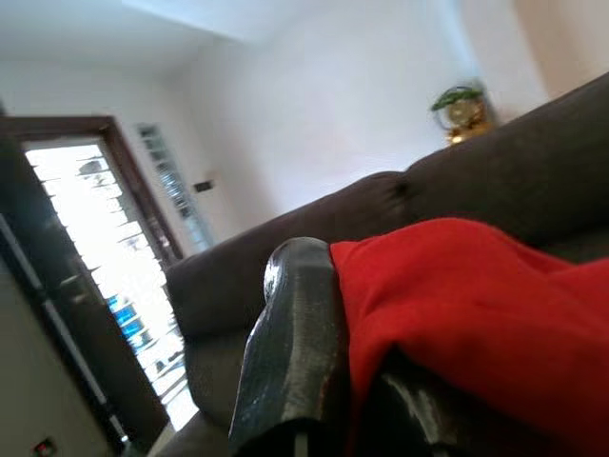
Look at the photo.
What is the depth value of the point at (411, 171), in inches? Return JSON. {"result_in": 30.3}
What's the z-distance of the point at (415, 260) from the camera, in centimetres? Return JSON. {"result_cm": 6.4}
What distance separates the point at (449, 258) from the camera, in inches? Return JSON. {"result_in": 2.5}
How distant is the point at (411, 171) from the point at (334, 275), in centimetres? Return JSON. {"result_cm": 74.0}
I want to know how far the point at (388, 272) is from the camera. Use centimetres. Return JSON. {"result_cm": 6.4}
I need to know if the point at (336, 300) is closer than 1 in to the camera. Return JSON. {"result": false}
